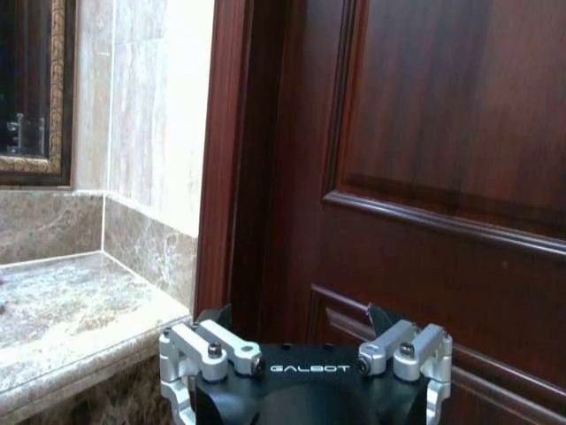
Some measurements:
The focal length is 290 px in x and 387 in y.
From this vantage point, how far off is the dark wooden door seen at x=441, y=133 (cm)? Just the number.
42
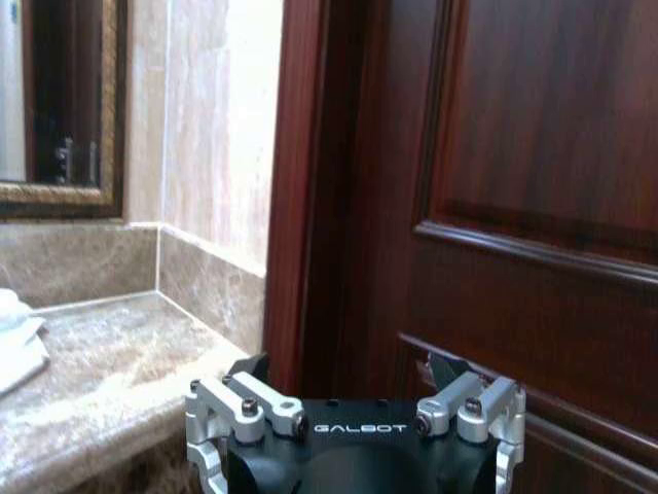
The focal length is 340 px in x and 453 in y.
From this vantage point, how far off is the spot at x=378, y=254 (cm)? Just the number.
54
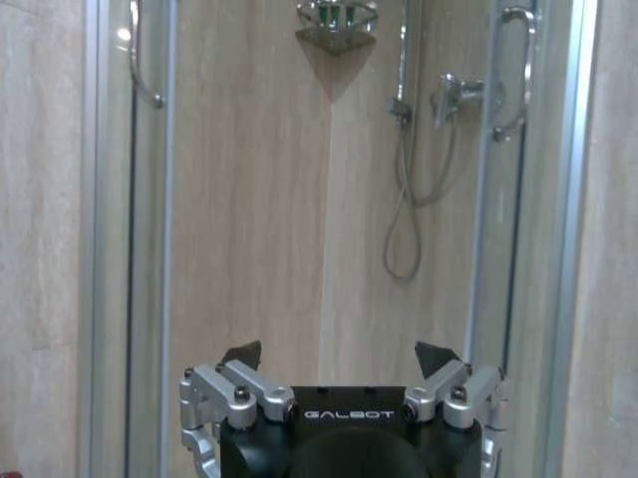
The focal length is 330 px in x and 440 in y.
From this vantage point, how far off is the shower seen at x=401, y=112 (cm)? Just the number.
107
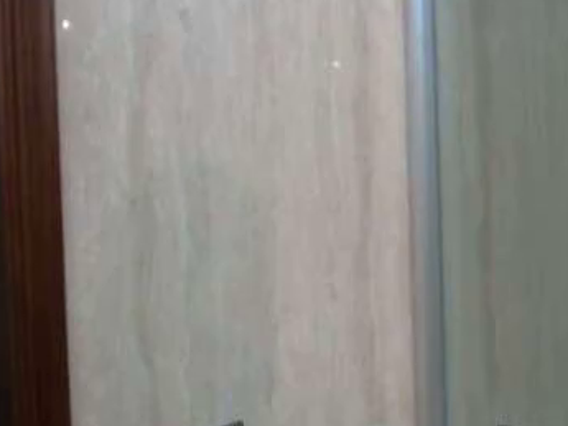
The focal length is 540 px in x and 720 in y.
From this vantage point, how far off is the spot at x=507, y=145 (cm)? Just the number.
70
